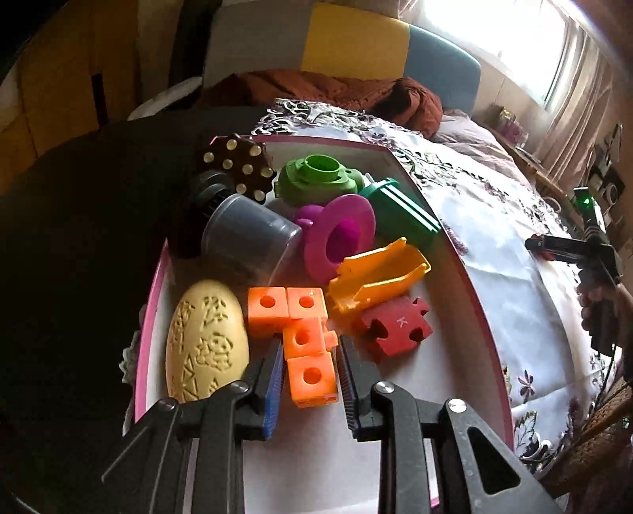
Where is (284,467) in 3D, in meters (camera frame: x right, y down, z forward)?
(-0.013, 0.095, 0.093)

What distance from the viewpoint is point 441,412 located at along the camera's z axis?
0.066 meters

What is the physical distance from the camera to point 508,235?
0.259m

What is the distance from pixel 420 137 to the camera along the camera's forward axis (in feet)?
1.267

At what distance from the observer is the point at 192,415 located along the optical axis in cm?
6.5

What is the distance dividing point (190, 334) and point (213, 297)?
2.2cm

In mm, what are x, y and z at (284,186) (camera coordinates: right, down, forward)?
(-20, -66, 168)

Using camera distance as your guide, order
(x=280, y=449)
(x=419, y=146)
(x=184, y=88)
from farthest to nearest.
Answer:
(x=184, y=88), (x=419, y=146), (x=280, y=449)

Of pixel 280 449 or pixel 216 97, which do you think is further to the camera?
pixel 216 97

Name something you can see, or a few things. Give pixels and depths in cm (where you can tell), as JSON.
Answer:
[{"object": "pink-rimmed box", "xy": [480, 312], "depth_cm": 12.7}, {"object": "dark studded block", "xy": [237, 165], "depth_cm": 14.8}, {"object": "red puzzle block", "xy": [395, 326], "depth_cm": 12.9}, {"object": "yellow scoop", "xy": [379, 273], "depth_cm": 14.6}, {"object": "grey cup", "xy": [247, 236], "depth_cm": 11.9}, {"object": "magenta ring", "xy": [340, 235]}]

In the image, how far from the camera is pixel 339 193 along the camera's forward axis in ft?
0.539

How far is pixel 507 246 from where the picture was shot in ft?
0.785

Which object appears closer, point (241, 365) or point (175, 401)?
point (175, 401)

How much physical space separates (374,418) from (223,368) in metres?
0.064

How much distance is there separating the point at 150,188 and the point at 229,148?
119 mm

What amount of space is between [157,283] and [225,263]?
4.0cm

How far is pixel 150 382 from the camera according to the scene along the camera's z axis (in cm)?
8.7

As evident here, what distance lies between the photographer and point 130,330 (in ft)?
0.391
